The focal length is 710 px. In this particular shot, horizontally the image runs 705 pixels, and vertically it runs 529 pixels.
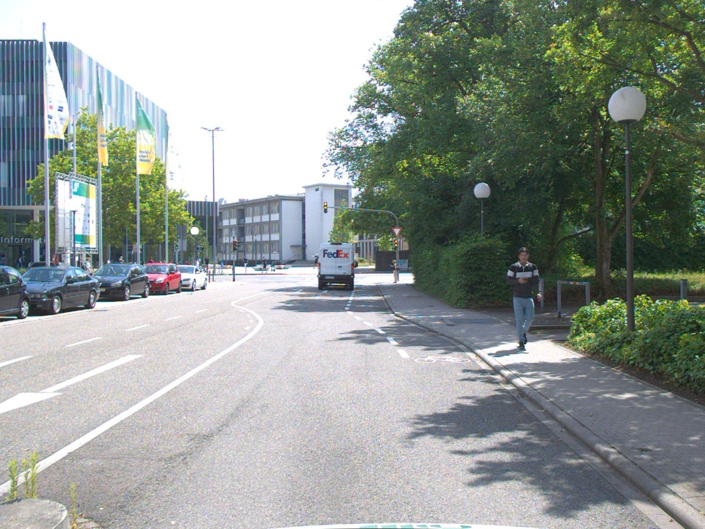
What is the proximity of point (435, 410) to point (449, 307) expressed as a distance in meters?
15.8

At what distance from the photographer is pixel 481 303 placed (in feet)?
73.5

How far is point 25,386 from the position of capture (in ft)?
29.2

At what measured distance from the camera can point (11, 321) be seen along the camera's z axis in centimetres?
1981

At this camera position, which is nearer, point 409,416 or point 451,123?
point 409,416

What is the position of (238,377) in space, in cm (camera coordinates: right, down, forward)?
(-153, 144, 958)

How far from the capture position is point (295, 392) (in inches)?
331

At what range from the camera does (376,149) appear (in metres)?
44.4

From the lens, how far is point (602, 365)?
1002cm

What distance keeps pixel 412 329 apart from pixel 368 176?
26096 millimetres

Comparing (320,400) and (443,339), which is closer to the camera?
(320,400)

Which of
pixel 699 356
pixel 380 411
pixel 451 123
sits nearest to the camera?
pixel 380 411

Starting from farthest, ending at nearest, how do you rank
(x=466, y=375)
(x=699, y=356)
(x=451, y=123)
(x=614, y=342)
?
(x=451, y=123) → (x=614, y=342) → (x=466, y=375) → (x=699, y=356)

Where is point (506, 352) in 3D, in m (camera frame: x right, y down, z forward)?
(2.59, 1.40, 11.89)

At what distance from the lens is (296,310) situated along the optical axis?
23.0 meters

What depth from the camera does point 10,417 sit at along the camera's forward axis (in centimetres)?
703

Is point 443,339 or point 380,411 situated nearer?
point 380,411

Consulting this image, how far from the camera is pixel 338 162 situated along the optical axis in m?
43.7

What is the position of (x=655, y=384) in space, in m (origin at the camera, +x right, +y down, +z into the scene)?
(3.66, 1.38, 8.46)

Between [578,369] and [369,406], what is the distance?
3.64m

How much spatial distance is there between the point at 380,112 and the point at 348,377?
132ft

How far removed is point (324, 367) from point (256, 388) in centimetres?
191

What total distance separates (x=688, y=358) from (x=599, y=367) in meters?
1.86
